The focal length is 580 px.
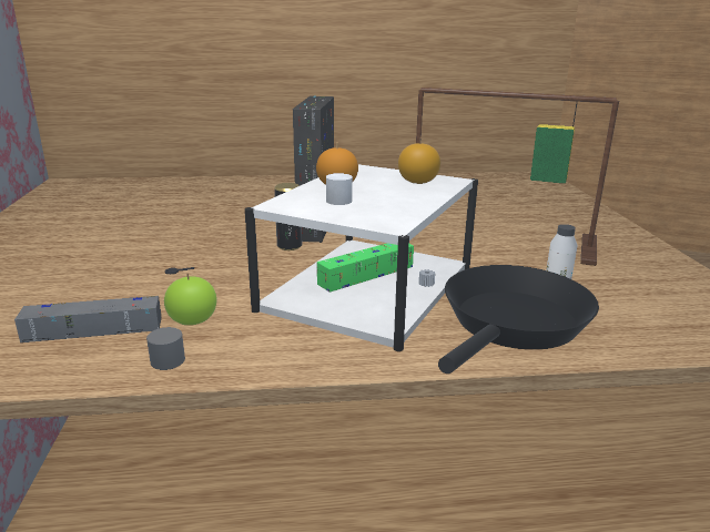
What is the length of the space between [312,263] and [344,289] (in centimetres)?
16.3

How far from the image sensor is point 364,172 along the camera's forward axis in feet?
3.663

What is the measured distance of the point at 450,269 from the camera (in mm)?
1106

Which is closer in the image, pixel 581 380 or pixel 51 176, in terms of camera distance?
pixel 581 380

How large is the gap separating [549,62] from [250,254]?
124.0 centimetres

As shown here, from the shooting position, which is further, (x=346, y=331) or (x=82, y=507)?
(x=82, y=507)

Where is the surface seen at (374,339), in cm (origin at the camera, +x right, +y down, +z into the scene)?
(2.9, 11.2, 88.4)

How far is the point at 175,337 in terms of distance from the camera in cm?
81.0

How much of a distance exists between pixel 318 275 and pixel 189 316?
0.240 meters

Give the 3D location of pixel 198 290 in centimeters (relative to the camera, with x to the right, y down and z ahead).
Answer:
(-24.0, 3.8, 89.5)

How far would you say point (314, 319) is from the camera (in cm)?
92.4

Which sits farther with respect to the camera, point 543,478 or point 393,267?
point 543,478

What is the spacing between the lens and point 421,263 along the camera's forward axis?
44.62 inches

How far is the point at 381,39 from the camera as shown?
165.7cm

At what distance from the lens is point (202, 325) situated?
3.046ft

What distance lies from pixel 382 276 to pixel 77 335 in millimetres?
515

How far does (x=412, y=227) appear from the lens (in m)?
0.832
